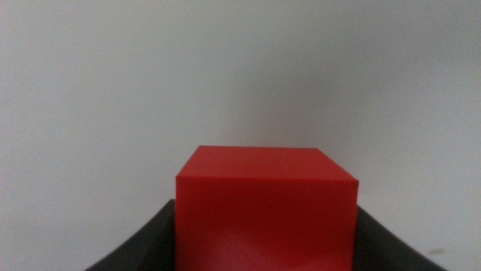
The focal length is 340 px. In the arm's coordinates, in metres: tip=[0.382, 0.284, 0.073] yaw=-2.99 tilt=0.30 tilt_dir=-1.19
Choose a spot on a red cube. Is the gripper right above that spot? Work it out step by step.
Red cube: pixel (266, 206)
Going straight down, the gripper lands at: (259, 225)
Offset right in the picture ≈ 0.002 m
Offset up in the picture ≈ 0.012 m
Picture right, in the arm's axes = (cos(yaw), sin(yaw)) = (cos(-2.99), sin(-2.99)) = (-0.989, -0.151)
Picture up, in the arm's axes = (-sin(yaw), cos(yaw)) = (0.151, -0.989)
Move = offset right × picture right + offset up × picture up = 0.002 × (-0.989, -0.151) + 0.012 × (0.151, -0.989) = (0.000, -0.012) m
New position = tip + move = (0.382, 0.284) + (0.000, -0.012) = (0.382, 0.272) m
Distance to move = √(0.000² + (-0.012)²) = 0.012 m
Lined up (within 0.02 m)? 0.012 < 0.02, so yes
